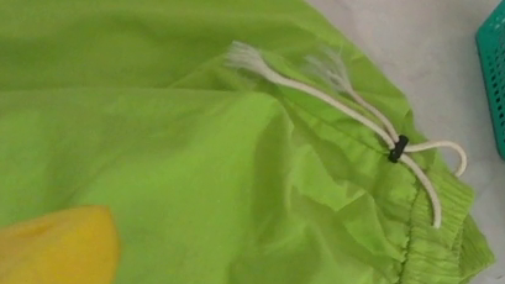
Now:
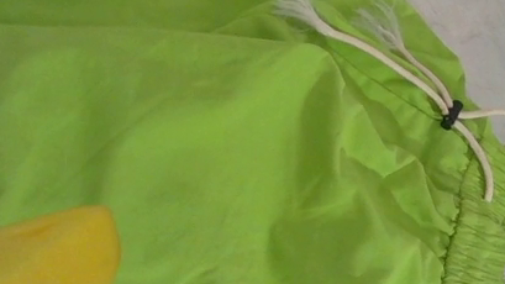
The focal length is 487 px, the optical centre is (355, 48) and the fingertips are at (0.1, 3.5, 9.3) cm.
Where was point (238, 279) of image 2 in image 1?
out of view
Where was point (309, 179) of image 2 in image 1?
[263, 217]
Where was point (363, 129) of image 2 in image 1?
[313, 167]
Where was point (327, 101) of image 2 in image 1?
[277, 143]
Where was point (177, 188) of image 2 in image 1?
[136, 234]
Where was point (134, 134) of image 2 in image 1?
[95, 186]
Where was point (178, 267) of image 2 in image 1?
out of view
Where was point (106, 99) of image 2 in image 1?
[68, 155]
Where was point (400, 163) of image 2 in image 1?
[351, 197]
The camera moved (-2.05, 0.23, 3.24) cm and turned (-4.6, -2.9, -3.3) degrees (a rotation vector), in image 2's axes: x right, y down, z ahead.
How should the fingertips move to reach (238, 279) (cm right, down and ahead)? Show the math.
Same point in image 1: out of view, so can't triangulate
Depth ≈ 24.7 cm
Right of the camera = (x - centre x) · depth / focal length = (238 - 355) · 24.7 / 487 = -5.9 cm
Down from the camera = (y - centre y) · depth / focal length = (279 - 48) · 24.7 / 487 = 11.7 cm
Offset = (right, down, depth) - fingertips = (-5.9, 11.7, 24.7) - (0.1, 3.5, 9.3) = (-6.0, 8.2, 15.4) cm
If I closed now, would that point be between the fingertips? no
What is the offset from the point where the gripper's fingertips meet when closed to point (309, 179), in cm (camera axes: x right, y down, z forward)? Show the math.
Same point in image 1: (263, 217)
Lens distortion: small
Corrected for the turn = (263, 217) rotated by (4.6, 2.9, 3.3) degrees = (282, 168)
Shift in x = 282 - 309 = -27 px
Pixels from centre = 282 - 355 = -73 px
Depth = (focal length · move right - pixels from centre · move ahead) / shift = (487 · (-2.05) - (-73) · 3.24) / (-27) = (-998.35 - (-236.52)) / (-27) = -761.83 / (-27) = 28.2 cm
Right of the camera = (x - centre x) · depth / focal length = (309 - 355) · 28.2 / 487 = -2.7 cm
Down from the camera = (y - centre y) · depth / focal length = (179 - 48) · 28.2 / 487 = 7.6 cm
Offset = (right, down, depth) - fingertips = (-2.7, 7.6, 28.2) - (0.1, 3.5, 9.3) = (-2.8, 4.1, 18.9) cm
If I closed now, would that point be between the fingertips? no
